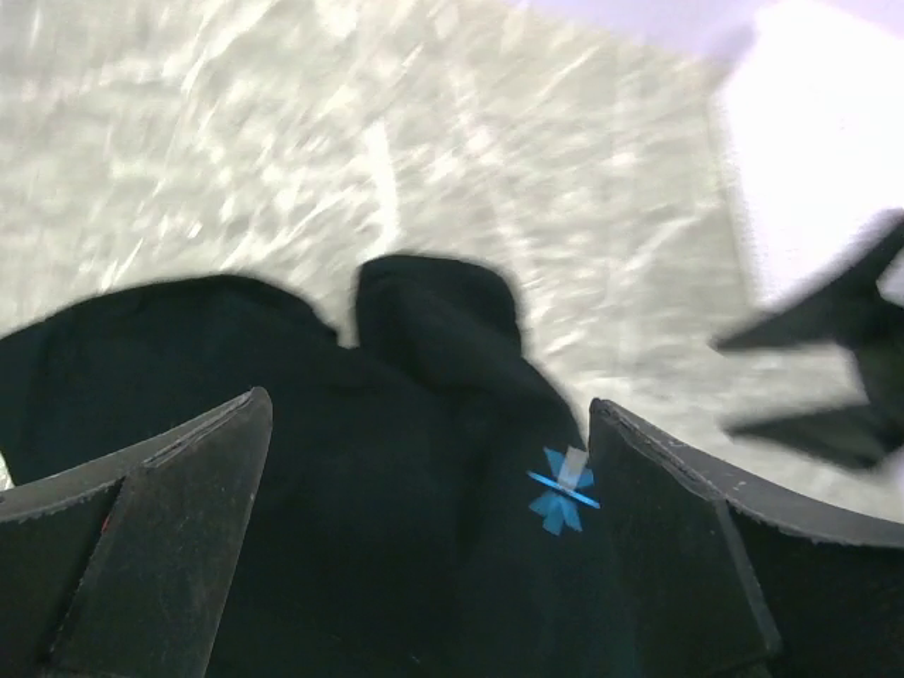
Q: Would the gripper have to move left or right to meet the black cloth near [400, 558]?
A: left
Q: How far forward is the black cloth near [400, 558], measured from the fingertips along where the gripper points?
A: about 3.1cm
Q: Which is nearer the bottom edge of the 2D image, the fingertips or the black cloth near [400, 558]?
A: the black cloth near [400, 558]
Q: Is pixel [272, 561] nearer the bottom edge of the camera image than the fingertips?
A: yes
